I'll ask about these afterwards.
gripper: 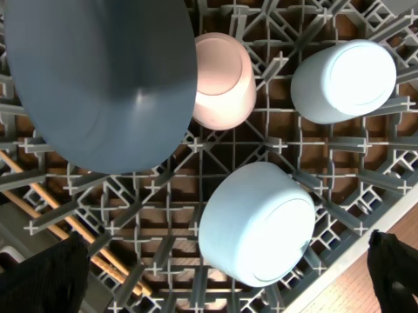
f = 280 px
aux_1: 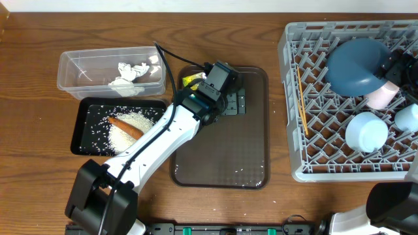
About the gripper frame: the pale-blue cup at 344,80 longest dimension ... 10 centimeters.
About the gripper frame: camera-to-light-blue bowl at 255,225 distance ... 23 centimeters.
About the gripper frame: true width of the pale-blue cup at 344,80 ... 6 centimeters.
